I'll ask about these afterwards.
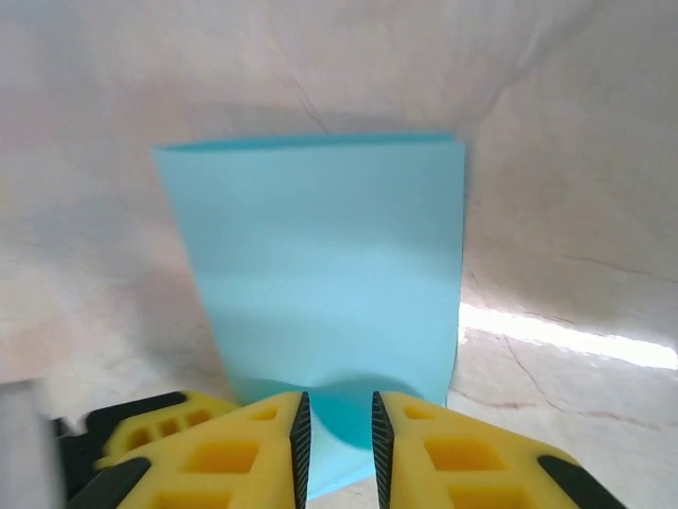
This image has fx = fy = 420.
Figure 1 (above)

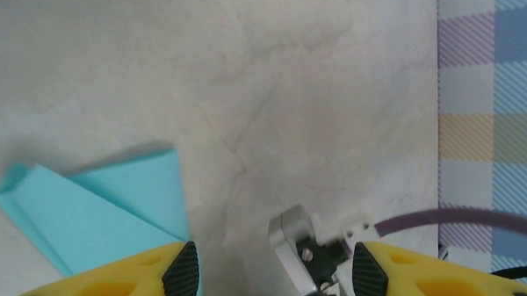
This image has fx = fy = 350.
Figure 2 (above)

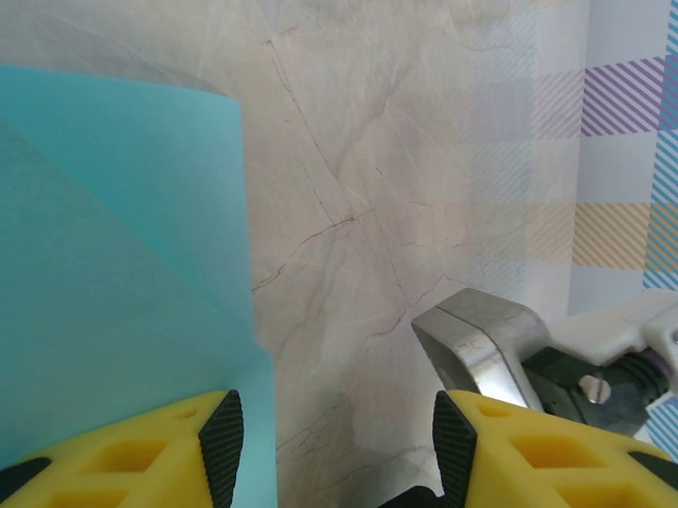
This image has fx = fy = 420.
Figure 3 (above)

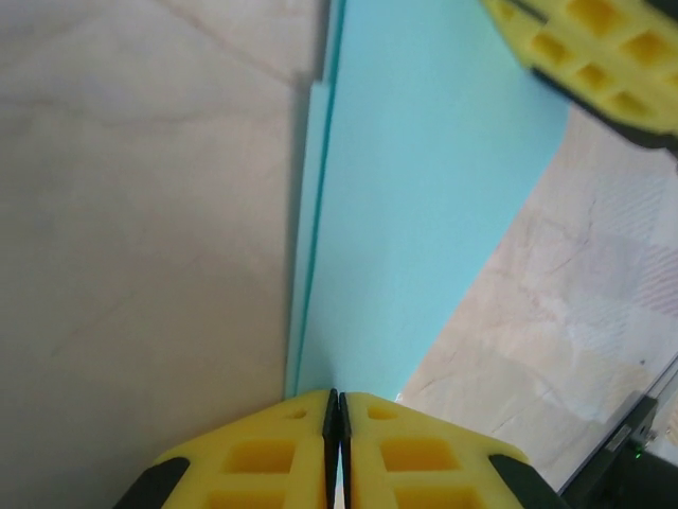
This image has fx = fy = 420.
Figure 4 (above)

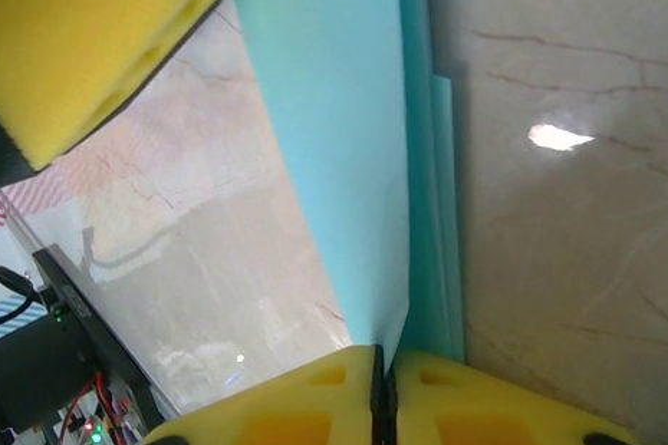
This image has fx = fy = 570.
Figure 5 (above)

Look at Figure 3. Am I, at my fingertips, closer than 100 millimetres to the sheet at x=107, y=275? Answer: Yes
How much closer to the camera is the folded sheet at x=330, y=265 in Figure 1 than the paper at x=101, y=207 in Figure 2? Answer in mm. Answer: 26
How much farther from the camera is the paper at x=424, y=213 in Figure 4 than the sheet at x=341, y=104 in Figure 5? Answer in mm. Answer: 21
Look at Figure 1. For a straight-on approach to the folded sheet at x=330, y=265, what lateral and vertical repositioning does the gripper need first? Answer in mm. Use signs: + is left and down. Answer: 3, -10
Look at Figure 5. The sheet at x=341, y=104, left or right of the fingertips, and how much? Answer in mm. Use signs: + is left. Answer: 6
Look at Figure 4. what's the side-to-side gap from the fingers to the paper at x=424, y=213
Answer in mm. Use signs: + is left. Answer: -21
